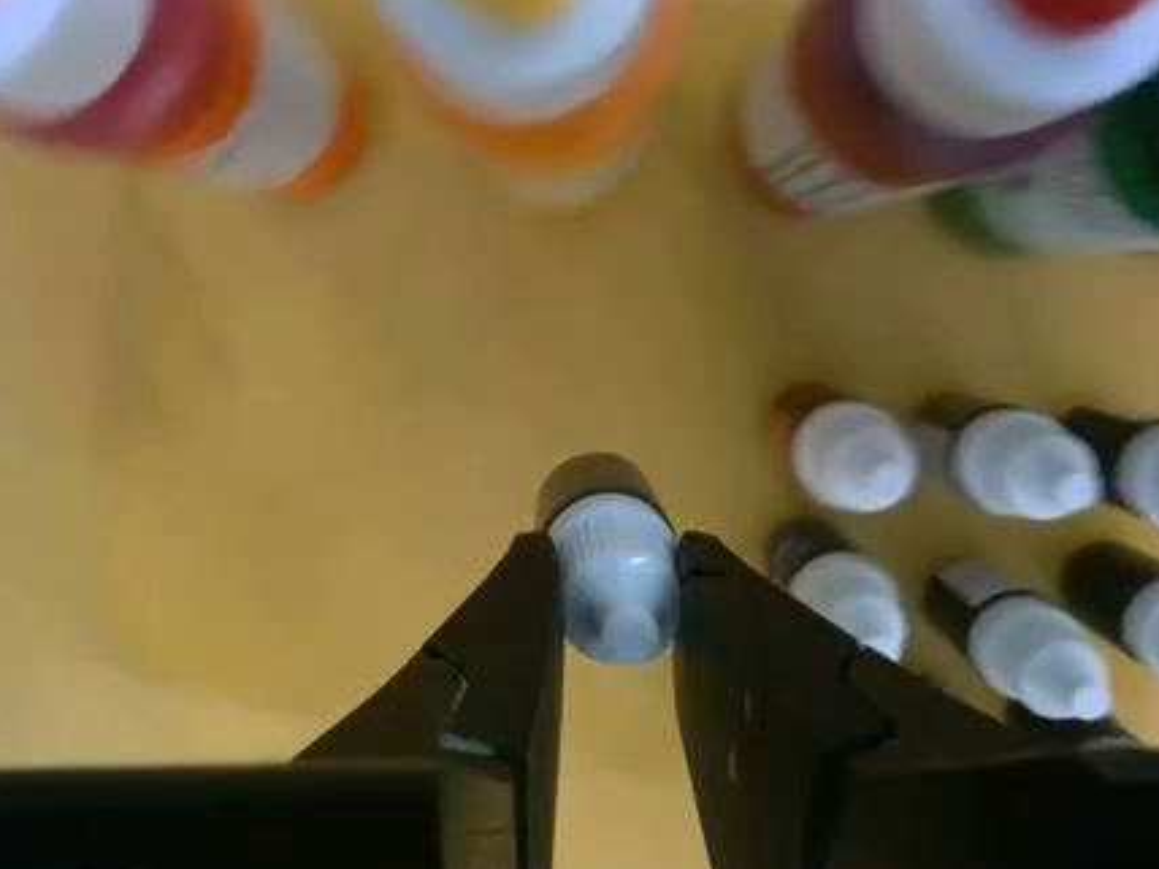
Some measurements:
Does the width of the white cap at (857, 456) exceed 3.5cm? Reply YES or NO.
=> NO
